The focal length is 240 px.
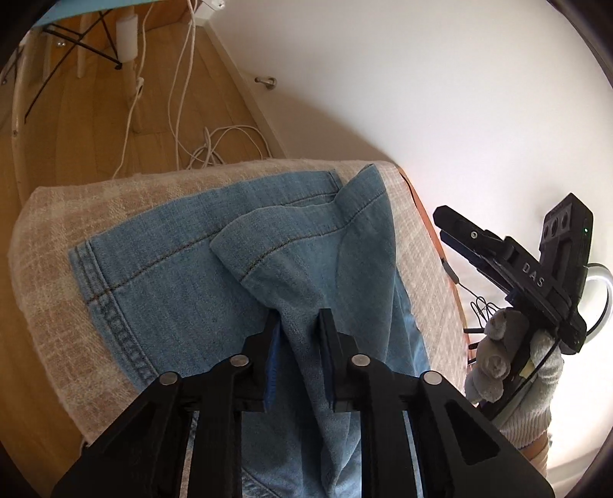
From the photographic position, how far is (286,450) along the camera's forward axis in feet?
0.32

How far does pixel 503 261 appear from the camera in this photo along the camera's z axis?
114 mm

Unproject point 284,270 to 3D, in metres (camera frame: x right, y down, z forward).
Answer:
(-0.010, 0.009, 0.131)

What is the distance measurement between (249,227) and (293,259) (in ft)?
0.11

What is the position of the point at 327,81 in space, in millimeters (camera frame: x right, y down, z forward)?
(71, -493, 537)

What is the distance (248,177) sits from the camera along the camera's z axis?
165mm

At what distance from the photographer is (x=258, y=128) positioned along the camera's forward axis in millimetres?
726

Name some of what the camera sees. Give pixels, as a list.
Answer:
- checked blanket [57, 213]

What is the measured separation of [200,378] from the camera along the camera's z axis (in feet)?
0.22

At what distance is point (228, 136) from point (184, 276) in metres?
0.66

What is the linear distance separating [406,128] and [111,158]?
27.79 inches

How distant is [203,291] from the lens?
115 mm

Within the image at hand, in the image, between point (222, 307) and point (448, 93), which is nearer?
point (222, 307)

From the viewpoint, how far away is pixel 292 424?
10.8cm

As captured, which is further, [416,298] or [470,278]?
[470,278]

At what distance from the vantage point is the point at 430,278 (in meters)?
0.35

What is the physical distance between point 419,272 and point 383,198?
0.575 feet

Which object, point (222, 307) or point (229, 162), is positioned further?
point (229, 162)
